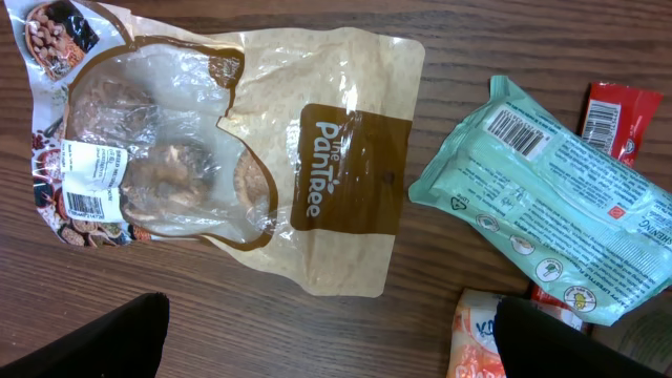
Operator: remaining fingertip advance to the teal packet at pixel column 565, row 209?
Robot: 76 millimeters more.
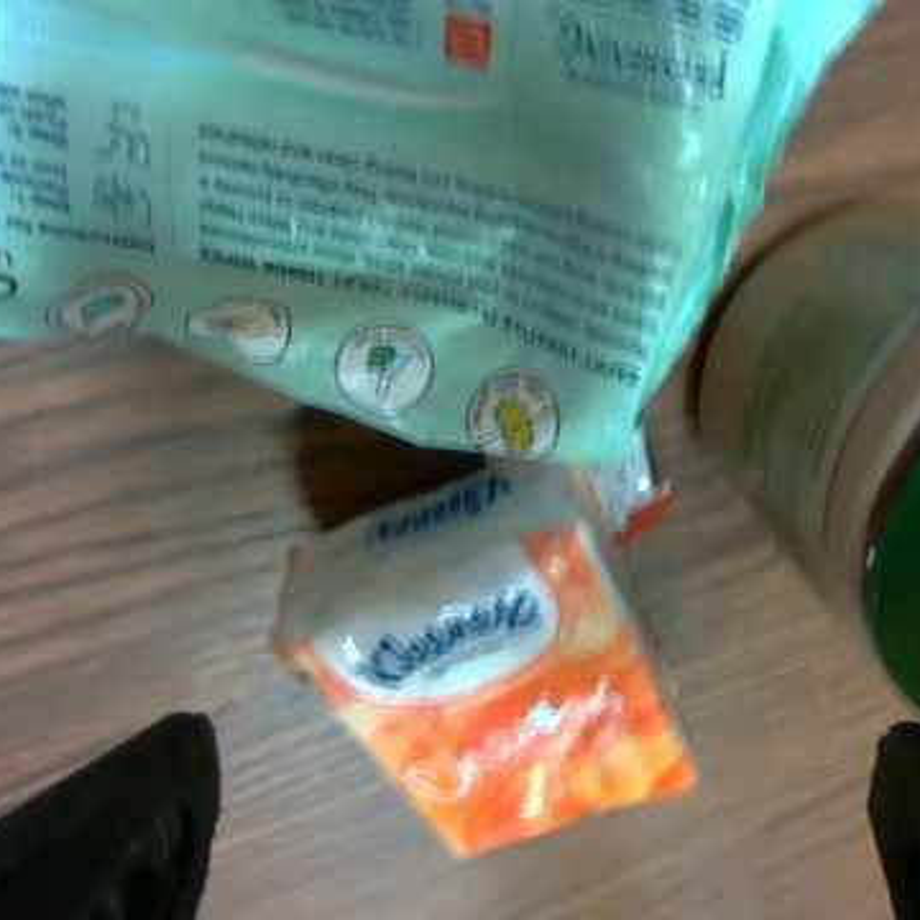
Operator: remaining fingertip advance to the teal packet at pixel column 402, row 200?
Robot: 33 millimeters more.
